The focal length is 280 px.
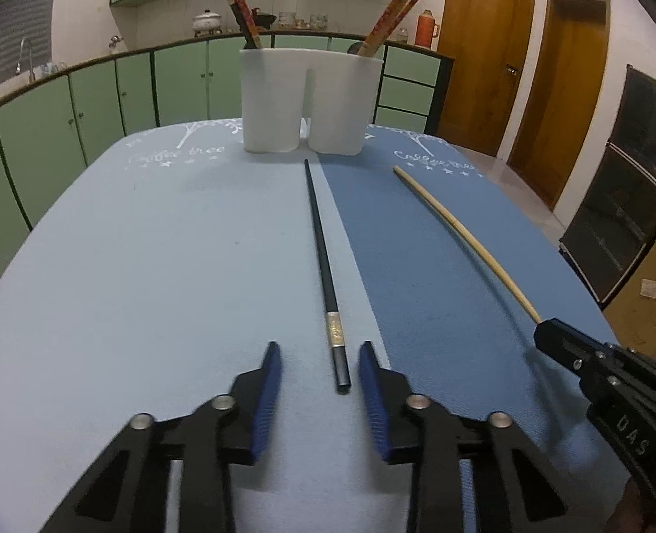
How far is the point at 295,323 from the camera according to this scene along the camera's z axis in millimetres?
141

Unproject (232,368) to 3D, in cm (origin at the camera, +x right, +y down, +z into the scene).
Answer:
(-4.4, 4.7, 11.8)

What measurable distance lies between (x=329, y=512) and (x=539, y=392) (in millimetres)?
135

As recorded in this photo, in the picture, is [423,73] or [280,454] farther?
[423,73]

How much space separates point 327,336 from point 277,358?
3.2 centimetres

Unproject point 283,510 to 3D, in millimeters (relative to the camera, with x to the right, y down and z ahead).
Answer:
(-16, 93, 75)

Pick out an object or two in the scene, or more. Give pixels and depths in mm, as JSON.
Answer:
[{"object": "worktop", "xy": [136, 263], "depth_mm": 155}, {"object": "black chopstick", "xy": [323, 263], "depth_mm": 168}]

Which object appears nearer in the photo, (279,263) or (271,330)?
(271,330)

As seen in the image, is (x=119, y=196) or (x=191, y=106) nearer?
(x=119, y=196)

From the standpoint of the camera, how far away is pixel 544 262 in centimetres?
21.6

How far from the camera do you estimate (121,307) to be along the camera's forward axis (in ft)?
0.427

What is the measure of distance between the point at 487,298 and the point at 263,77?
0.281 metres

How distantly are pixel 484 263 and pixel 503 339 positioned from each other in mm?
71

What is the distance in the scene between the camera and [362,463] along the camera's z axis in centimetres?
9.3

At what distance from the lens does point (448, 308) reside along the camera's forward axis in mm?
159

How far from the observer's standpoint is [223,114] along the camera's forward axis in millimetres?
1735

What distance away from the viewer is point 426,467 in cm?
5.0

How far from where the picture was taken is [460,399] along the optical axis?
0.117 meters
